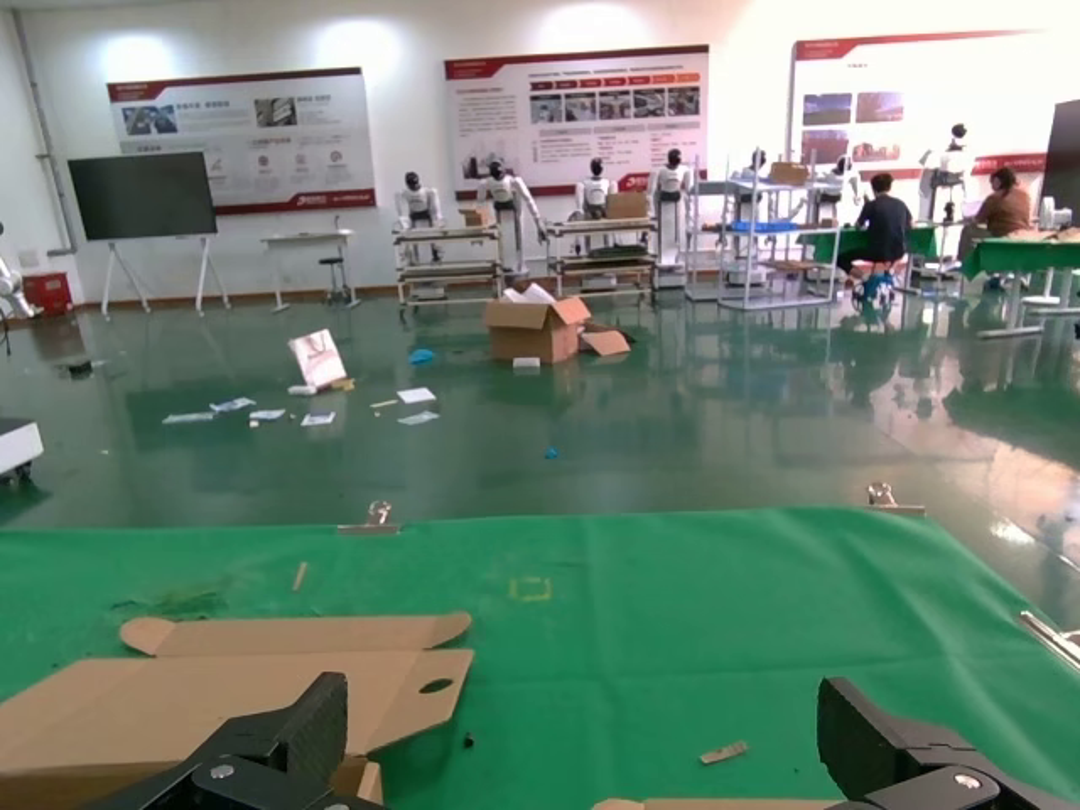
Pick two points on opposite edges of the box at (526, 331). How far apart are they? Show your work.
Actual span ≈ 58.4 cm
Endpoints: (490, 333), (578, 329)
Span in pixels = √((578 − 490)² + (333 − 329)²) = 88 px
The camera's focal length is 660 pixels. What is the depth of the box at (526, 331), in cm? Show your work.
Depth = focal length × actual span ÷ span in pixels = 660 × 58.4 ÷ 88 = 438.0 cm
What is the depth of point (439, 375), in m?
4.47
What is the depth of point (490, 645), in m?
0.55
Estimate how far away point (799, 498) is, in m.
2.71
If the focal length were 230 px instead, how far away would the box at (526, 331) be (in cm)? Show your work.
Depth = focal length × actual span ÷ span in pixels = 230 × 58.4 ÷ 88 = 152.6 cm
